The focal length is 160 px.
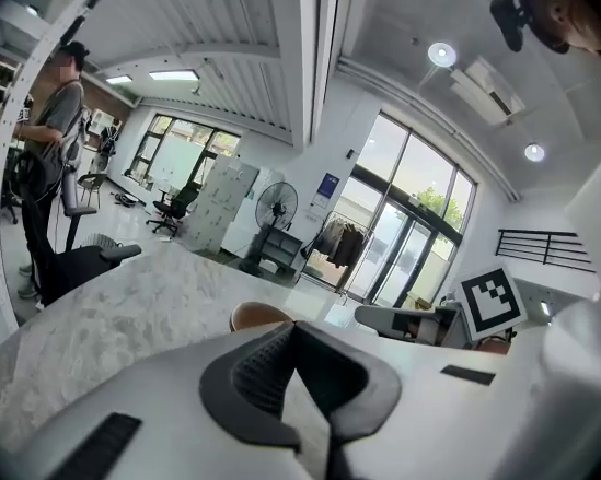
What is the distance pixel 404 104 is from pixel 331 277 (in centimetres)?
455.0

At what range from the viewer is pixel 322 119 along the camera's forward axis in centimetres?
314.3

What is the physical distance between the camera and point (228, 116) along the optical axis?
3.060 metres

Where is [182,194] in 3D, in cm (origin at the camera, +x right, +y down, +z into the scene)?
(-252.2, -100.3, 301.4)

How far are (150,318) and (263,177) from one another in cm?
307.1

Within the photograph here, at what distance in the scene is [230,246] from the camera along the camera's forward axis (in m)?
2.778

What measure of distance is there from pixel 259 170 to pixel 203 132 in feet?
7.730

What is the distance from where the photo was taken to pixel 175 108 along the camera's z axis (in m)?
3.031

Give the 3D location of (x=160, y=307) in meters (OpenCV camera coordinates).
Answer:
(-0.221, 0.108, 0.202)

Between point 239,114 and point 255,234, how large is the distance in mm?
2802

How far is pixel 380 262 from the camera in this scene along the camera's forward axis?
11.970 feet

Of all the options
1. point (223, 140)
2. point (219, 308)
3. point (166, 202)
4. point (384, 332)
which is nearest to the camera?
point (384, 332)

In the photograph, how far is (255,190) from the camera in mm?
2913

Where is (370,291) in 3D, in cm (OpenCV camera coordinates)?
(165.9, 120.8, 366.6)

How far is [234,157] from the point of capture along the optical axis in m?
2.790

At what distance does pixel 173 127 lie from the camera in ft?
11.165

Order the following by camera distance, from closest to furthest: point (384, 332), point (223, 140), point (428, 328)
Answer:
point (428, 328) < point (384, 332) < point (223, 140)

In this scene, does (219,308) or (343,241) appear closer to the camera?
(219,308)

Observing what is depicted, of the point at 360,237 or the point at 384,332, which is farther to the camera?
the point at 360,237

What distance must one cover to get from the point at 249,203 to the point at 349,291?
9.471 ft

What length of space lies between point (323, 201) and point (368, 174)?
1.287 metres

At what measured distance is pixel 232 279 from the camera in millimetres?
421

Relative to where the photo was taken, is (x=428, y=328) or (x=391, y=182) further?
(x=391, y=182)
